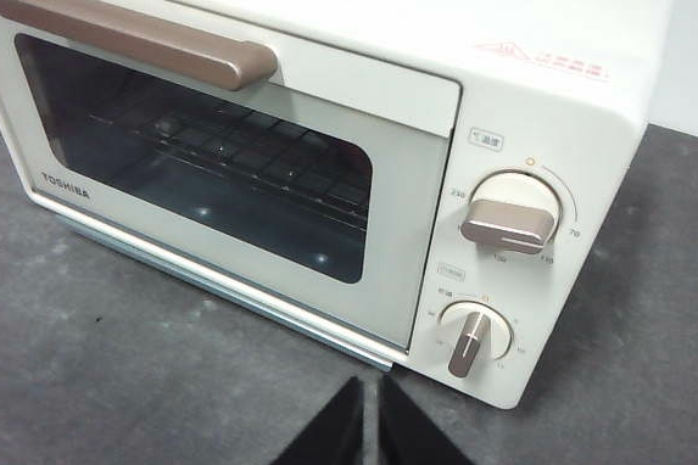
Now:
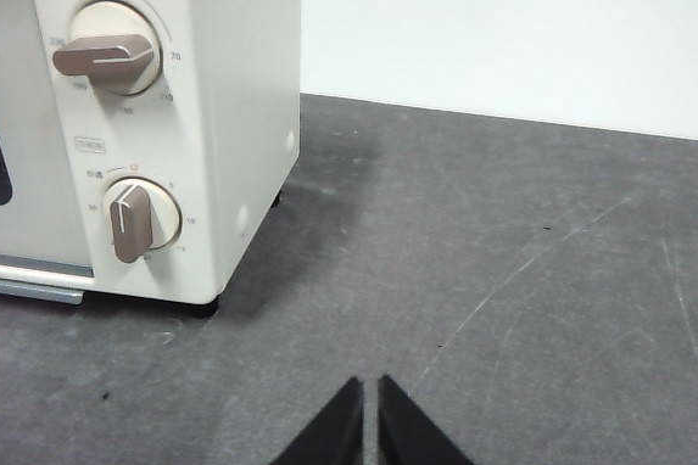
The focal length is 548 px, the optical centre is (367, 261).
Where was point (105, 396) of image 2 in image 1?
out of view
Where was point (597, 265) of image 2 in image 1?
out of view
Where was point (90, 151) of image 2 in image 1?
[449, 276]
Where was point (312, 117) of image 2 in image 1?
hidden
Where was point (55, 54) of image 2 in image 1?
[465, 223]
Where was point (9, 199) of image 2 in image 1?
[357, 280]
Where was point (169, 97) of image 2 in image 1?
[550, 261]
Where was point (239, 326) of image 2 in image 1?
[517, 420]
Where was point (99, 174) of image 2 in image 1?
[449, 293]
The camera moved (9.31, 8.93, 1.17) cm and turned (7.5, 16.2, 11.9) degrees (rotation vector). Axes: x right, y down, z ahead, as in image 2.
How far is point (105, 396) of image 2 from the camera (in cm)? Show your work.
Match in image 1: out of view, so can't triangulate
Depth ≈ 26.8 cm
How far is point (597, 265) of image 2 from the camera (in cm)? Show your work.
Match in image 1: out of view, so can't triangulate
Depth ≈ 40.9 cm
